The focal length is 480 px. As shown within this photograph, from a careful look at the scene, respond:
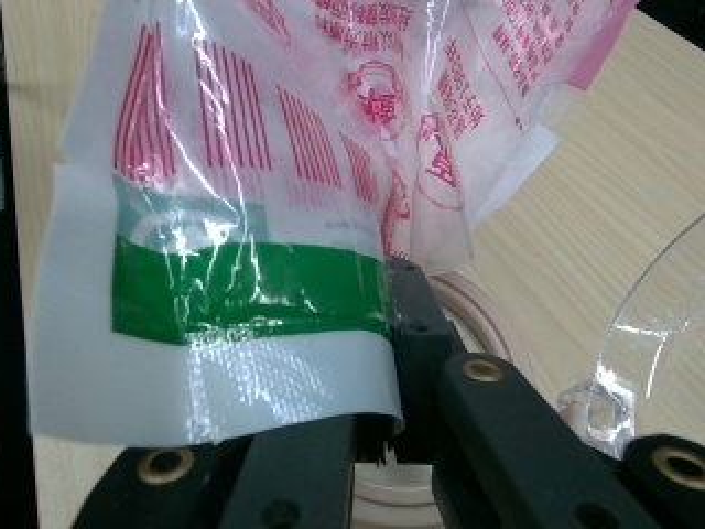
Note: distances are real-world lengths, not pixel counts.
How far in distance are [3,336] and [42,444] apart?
16.5 cm

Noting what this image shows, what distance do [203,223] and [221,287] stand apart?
0.010m

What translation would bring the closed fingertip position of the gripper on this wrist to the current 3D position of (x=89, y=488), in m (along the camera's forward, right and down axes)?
(0.070, -0.107, 0.082)

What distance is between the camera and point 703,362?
0.834 ft

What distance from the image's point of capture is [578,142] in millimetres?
359

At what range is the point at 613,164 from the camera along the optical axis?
34.9cm

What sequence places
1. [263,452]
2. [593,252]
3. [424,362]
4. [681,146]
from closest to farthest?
1. [263,452]
2. [424,362]
3. [593,252]
4. [681,146]

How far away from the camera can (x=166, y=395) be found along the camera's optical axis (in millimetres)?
66

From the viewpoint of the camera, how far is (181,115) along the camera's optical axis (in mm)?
76

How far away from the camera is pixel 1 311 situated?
31.7 cm

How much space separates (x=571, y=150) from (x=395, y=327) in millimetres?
319

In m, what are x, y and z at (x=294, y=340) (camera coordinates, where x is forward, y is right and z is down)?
(0.073, -0.009, 0.012)

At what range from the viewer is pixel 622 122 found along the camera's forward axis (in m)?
0.382

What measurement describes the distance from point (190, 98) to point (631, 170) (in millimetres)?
352

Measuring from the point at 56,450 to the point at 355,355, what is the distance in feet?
0.582

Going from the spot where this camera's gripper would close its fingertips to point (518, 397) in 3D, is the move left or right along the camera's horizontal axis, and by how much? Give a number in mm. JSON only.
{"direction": "right", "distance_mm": 21}

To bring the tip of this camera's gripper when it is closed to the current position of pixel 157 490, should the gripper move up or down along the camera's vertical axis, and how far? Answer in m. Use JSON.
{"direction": "down", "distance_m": 0.020}

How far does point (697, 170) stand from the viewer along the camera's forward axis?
355mm

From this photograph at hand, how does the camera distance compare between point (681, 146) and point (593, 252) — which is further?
point (681, 146)

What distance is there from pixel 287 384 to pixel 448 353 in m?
0.030

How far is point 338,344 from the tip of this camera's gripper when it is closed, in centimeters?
3.9

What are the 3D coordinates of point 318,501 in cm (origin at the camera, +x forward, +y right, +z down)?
(5.4, -0.4, 2.7)

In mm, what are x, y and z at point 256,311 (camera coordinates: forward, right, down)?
(72, -15, 7)

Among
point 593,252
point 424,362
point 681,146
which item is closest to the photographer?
point 424,362

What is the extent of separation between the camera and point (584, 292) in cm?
27.4

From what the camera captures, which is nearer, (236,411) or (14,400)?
(236,411)

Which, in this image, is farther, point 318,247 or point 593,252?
point 593,252
